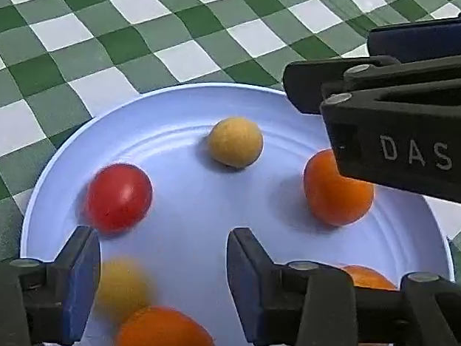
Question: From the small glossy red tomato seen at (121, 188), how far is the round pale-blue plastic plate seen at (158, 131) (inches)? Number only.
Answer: 2.2

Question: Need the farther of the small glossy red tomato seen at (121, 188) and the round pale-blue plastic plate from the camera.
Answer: round pale-blue plastic plate

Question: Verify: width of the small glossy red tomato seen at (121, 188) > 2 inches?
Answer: no

